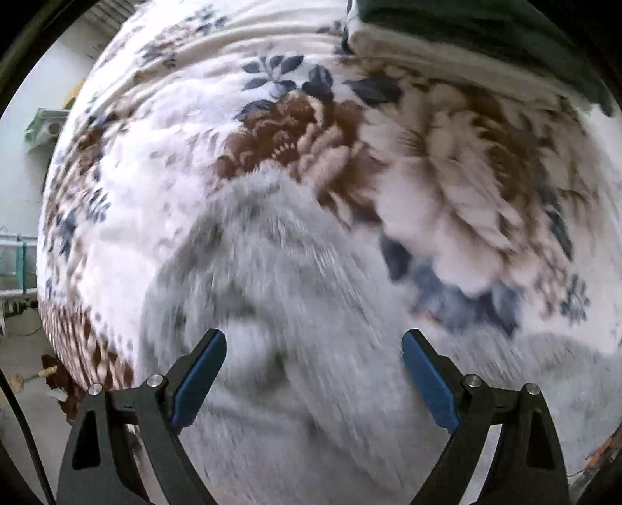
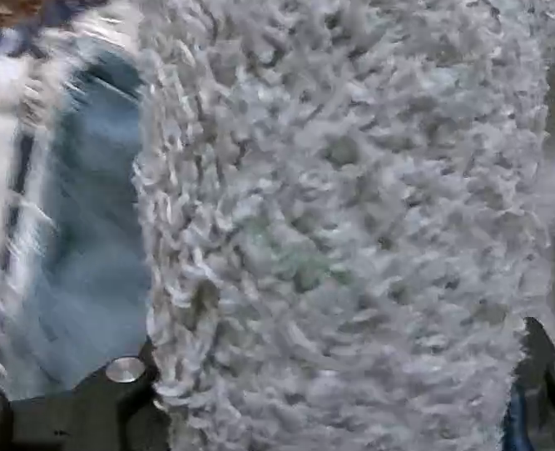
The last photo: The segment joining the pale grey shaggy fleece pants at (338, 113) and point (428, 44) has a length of 17 mm.
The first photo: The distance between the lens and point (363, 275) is 167 mm.
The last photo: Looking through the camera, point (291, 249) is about 70 mm away.
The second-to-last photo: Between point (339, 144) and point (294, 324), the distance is 145 mm.
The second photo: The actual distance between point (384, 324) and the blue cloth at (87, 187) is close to 296 mm.
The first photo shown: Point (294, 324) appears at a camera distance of 173 mm.
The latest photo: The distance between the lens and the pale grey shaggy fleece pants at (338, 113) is 68 mm.
